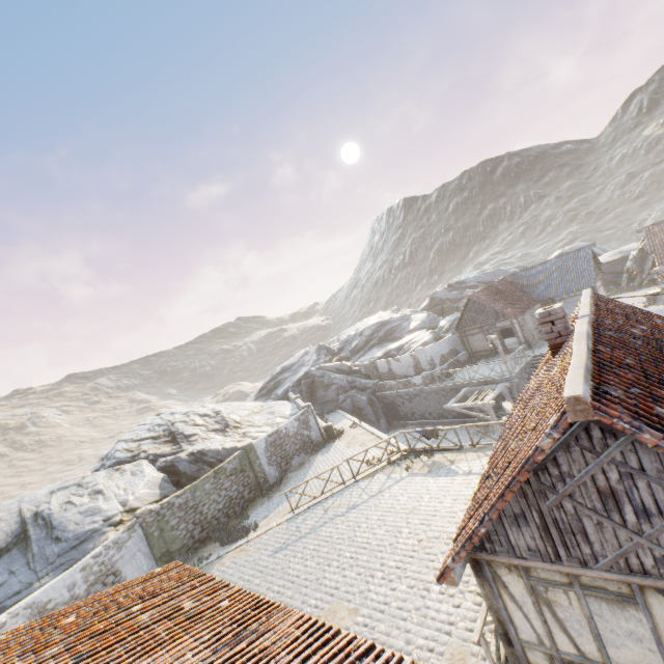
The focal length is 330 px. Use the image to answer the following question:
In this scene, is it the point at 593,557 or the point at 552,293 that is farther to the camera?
the point at 552,293

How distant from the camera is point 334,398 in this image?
33.9 m

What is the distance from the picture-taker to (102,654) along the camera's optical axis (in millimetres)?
6086

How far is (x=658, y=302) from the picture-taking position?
25297 mm

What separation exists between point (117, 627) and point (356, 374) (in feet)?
99.1

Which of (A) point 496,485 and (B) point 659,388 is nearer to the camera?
(B) point 659,388

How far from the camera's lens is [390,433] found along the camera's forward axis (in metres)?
31.1

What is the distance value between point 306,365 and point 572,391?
38.0 metres

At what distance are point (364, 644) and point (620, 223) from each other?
83.9 metres

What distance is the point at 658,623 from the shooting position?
483cm

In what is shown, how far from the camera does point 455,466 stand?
15.0m

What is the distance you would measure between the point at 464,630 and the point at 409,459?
31.2 feet

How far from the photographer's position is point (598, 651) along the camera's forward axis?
5.46 metres

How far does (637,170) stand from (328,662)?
108 m

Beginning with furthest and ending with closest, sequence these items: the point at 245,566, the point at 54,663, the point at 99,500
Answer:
the point at 99,500, the point at 245,566, the point at 54,663

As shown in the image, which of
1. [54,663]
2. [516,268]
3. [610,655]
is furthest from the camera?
[516,268]

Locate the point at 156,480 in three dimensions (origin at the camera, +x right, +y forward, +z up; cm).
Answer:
(-1052, 1986, -891)

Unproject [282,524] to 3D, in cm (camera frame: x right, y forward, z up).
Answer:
(-240, 1616, -937)

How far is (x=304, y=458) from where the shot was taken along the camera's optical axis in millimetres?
23703

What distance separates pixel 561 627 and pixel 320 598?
24.5 ft

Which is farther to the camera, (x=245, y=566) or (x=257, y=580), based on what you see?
(x=245, y=566)

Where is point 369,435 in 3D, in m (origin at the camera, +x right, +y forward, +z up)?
(2.64, 23.12, -7.19)

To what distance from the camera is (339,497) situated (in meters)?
16.5
